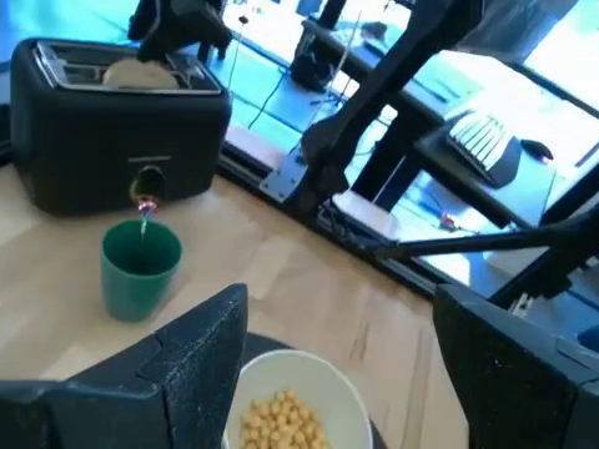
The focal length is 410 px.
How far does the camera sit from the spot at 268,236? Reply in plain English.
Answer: I'd estimate 64.7 cm.
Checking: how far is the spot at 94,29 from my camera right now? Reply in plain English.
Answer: Depth: 274.1 cm.
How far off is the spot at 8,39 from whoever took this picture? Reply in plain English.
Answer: Close to 228.2 cm.
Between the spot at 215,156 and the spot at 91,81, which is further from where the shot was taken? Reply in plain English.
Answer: The farther one is the spot at 215,156.
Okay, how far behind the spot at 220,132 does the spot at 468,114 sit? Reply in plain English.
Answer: Close to 62.0 cm.
